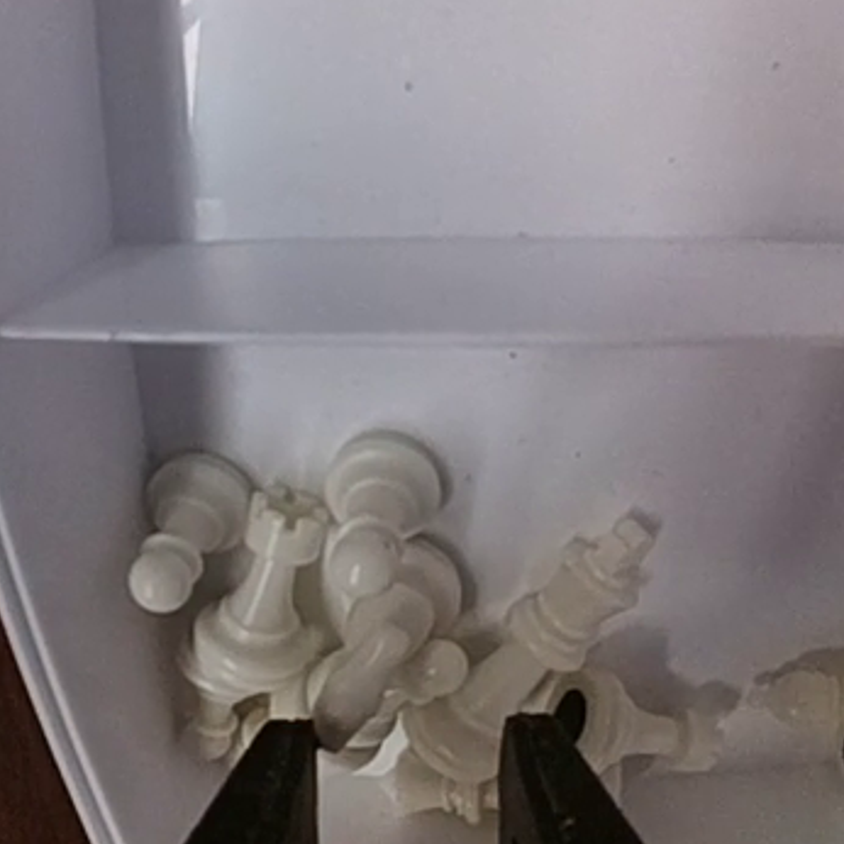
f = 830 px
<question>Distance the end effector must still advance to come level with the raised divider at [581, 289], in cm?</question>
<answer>1.6 cm</answer>
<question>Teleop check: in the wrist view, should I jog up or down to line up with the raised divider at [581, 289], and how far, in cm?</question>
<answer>Up: 5.5 cm</answer>
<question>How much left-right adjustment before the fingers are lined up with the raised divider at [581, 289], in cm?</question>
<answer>Right: 1.7 cm</answer>
